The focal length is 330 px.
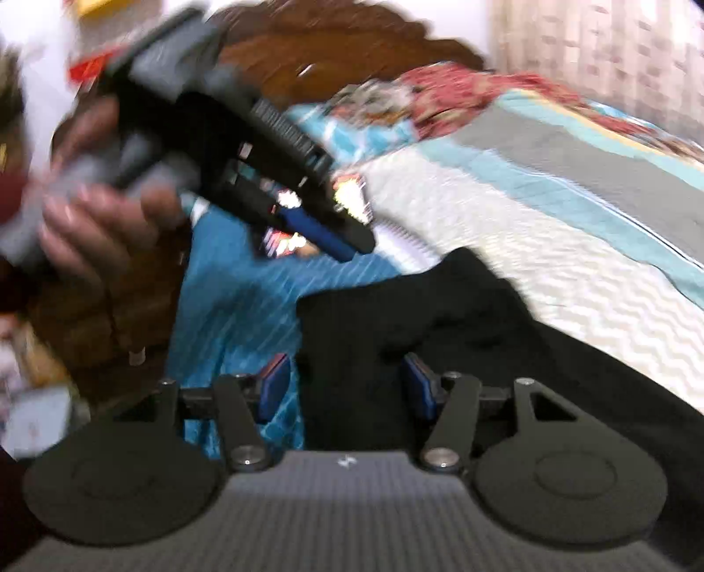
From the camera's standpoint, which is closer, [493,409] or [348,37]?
[493,409]

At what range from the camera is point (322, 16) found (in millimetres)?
858

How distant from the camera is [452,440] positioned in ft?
0.200

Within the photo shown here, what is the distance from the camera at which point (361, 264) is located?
13.45 inches

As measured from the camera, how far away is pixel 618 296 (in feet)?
0.839

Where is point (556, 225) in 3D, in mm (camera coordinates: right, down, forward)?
(289, -84, 379)

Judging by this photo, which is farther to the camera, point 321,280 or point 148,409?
point 321,280

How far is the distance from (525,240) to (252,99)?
0.343 m

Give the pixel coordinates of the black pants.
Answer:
(440, 317)

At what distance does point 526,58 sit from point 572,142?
88.8 centimetres

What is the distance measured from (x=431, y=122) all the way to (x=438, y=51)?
609 millimetres

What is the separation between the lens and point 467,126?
27.28 inches

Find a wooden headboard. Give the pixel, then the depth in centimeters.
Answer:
(335,57), 91.0 centimeters

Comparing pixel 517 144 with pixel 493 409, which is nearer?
pixel 493 409

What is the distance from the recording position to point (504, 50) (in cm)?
106.1

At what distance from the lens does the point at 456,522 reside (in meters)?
0.039

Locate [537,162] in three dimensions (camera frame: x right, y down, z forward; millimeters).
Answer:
(357, -232, 507)

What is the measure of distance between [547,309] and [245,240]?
362 mm

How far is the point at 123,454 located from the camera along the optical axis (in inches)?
1.91
